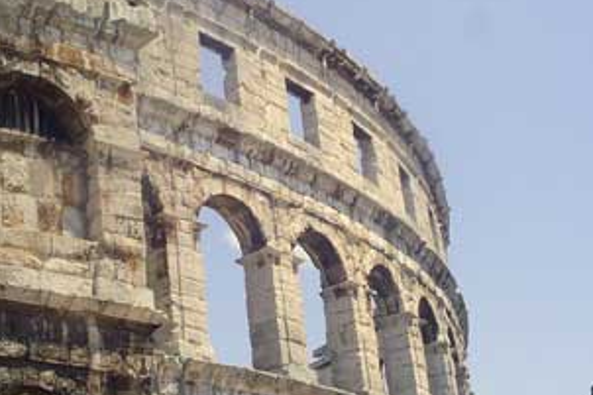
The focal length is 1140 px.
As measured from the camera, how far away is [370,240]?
21439 millimetres

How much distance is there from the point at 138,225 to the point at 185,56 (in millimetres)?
8312

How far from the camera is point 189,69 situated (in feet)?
61.4

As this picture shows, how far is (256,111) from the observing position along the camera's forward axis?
64.9 feet

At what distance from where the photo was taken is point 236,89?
1970 cm

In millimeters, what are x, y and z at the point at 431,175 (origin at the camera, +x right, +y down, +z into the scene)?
(3287, -529, 27920)

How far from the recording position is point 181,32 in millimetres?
19018

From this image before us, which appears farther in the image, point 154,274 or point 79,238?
point 154,274

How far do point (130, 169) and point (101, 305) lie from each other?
1.56 meters

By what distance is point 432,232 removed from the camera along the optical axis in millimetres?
26707

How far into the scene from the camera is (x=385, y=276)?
22.0 metres

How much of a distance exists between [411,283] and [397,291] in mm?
764

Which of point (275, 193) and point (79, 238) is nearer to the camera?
point (79, 238)

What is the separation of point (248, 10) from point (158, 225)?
17.1 ft

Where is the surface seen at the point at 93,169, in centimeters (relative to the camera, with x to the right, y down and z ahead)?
(-195, -26, 1087)

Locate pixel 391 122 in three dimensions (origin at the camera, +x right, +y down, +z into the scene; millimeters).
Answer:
(2089, -1639, 25038)

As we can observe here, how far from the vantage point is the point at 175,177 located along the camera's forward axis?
57.8 ft

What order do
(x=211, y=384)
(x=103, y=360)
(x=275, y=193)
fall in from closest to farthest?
1. (x=103, y=360)
2. (x=211, y=384)
3. (x=275, y=193)

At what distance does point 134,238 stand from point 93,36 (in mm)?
2140

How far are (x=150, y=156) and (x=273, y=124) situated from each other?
332 cm

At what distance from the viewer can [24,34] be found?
10895 mm

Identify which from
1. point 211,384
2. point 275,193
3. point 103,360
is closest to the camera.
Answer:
point 103,360
